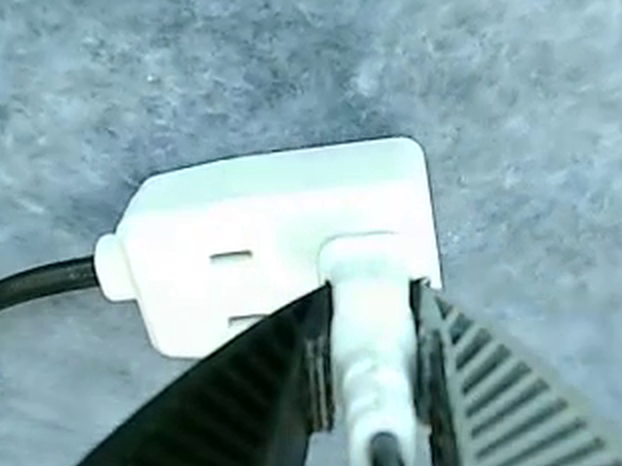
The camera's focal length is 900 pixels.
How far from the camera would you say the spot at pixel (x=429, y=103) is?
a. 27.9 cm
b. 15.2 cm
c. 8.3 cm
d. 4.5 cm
b
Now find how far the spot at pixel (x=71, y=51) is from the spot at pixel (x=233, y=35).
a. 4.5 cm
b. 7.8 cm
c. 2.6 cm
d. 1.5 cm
c
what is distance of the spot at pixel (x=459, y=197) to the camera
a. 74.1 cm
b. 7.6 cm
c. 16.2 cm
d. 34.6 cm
c
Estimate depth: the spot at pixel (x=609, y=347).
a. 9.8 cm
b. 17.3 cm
b
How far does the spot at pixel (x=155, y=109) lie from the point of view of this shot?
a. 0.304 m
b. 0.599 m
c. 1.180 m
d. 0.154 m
d
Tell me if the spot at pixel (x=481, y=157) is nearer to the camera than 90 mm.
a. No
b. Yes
a
